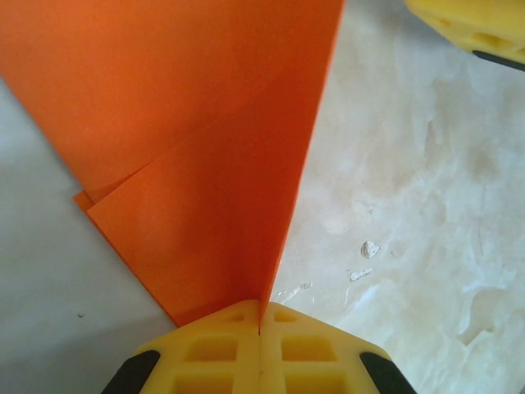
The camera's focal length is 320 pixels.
left or right to line up w/ the orange sheet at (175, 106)?
[A] right
[B] left
B

camera view, up or down, to get the fingers pointed at the orange sheet
[A] up
[B] down
A

how far is the orange sheet in front of gripper along the direction its pointing
1.4 cm.

